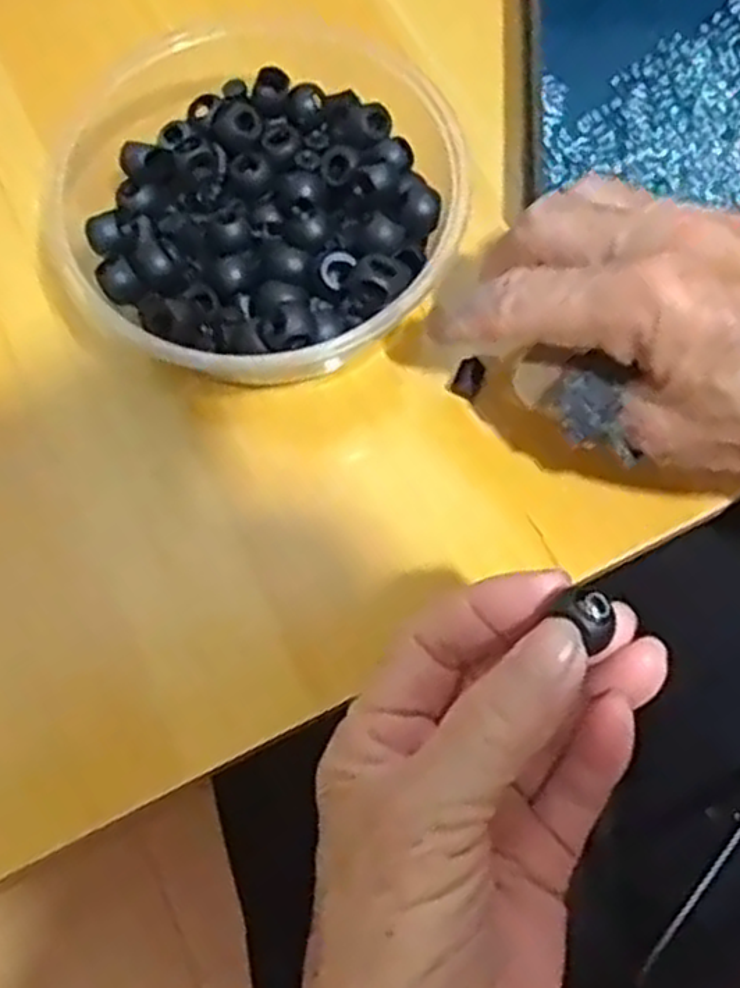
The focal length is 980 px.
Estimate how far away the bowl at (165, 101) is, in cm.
36.9
